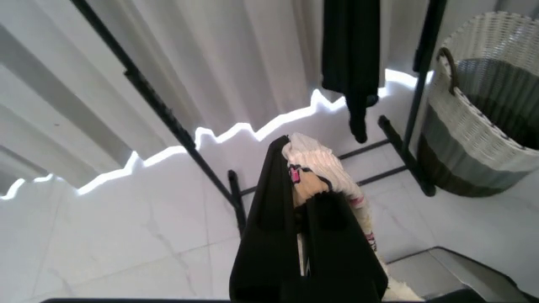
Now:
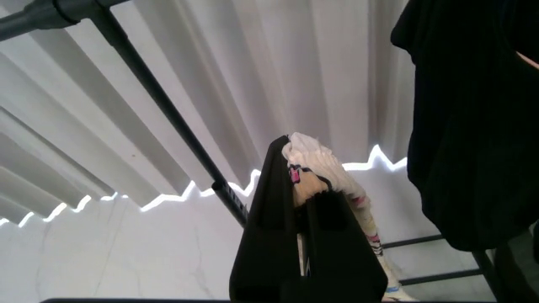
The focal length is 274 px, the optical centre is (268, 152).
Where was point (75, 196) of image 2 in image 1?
[6, 181]
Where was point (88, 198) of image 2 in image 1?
[21, 181]
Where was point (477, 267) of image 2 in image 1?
[403, 164]
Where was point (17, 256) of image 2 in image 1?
out of view
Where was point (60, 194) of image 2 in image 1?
out of view
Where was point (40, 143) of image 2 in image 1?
out of view
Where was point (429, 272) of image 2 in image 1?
[366, 179]
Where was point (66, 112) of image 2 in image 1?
out of view
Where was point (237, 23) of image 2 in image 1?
out of view
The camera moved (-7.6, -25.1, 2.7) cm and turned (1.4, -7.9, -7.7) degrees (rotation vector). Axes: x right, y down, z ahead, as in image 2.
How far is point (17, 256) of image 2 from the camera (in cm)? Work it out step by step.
Same point in image 1: out of view, so can't triangulate
Depth by eye ≈ 152.8 cm
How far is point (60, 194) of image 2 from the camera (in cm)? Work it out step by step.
Same point in image 1: out of view, so can't triangulate
Depth by eye ≈ 157.9 cm
